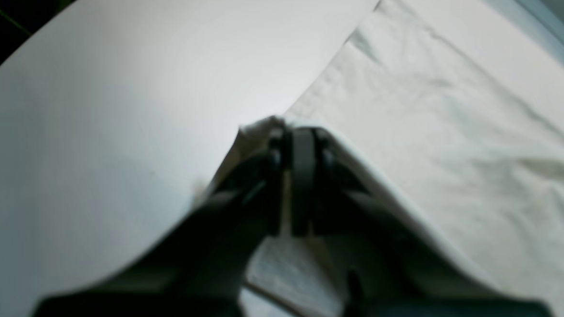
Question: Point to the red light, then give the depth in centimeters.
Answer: not visible

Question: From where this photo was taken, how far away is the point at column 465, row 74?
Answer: 29.5 cm

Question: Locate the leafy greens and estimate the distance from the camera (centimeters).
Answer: leafy greens not visible

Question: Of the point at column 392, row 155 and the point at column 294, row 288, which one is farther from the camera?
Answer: the point at column 392, row 155

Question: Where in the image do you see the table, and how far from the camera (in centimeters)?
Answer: column 123, row 103, 20.7 cm

